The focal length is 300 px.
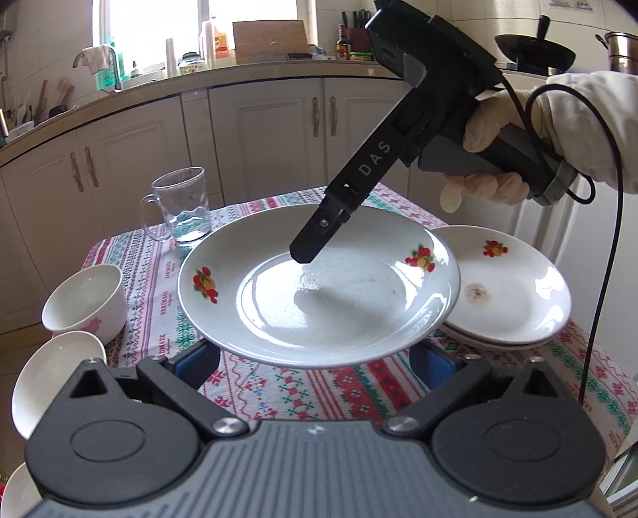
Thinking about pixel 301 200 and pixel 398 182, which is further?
pixel 398 182

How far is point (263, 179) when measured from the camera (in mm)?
987

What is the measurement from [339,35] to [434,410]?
161.8 centimetres

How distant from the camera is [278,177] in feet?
3.288

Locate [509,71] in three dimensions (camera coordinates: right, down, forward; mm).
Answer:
(503, -511, 521)

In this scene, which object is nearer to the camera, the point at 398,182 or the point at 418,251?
the point at 418,251

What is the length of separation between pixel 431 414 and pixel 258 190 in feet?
3.328

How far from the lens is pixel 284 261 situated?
211 millimetres

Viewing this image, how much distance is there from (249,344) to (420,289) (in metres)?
0.107

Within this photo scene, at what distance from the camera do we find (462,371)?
0.262 feet

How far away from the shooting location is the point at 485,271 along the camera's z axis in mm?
298

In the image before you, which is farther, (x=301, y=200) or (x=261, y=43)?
(x=261, y=43)

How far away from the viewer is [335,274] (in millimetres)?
200

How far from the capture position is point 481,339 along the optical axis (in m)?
0.190

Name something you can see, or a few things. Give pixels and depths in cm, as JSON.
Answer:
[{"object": "white deep plate", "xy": [319, 303], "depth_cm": 17.6}, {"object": "patterned tablecloth", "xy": [303, 391], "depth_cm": 21.0}]

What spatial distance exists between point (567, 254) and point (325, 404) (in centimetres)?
77.4

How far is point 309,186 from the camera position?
106.1 cm

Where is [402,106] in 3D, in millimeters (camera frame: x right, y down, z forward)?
(46, -86, 137)
